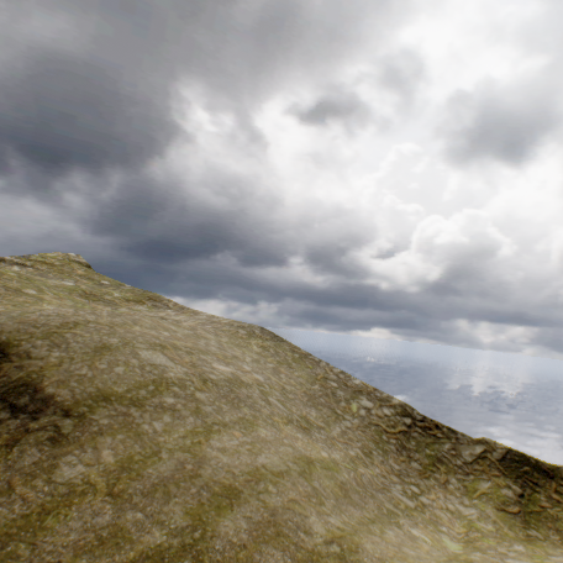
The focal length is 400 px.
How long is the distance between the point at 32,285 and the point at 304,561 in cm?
3253

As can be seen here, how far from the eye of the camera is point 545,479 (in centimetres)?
2584

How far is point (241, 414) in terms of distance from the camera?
19.0m

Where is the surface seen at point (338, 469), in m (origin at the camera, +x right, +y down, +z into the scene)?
(2.77, 8.81, 19.01)

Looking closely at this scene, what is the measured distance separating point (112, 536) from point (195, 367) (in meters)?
11.0

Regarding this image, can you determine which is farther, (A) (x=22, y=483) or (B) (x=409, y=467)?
(B) (x=409, y=467)

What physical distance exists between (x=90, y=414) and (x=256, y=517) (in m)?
6.79

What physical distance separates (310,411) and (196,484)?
14.3 meters

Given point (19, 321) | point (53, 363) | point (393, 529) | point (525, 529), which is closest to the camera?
point (393, 529)

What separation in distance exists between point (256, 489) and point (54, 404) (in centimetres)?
769

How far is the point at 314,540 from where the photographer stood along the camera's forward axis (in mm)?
11956

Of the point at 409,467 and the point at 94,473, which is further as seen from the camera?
the point at 409,467

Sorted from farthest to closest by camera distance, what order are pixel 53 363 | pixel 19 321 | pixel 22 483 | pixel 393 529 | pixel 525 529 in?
pixel 525 529, pixel 19 321, pixel 53 363, pixel 393 529, pixel 22 483

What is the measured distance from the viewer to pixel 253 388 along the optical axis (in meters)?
23.5

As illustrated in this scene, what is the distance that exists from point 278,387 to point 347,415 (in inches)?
232

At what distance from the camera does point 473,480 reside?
25872 millimetres

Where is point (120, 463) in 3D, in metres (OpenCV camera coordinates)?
(-4.91, 5.59, 12.96)

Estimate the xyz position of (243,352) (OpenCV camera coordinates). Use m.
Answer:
(-2.72, 5.33, 30.54)

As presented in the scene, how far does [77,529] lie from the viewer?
10610 mm

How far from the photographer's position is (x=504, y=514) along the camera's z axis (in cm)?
2338

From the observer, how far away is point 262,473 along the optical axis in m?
14.2

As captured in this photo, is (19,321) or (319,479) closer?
(319,479)

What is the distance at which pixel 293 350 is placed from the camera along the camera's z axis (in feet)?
119
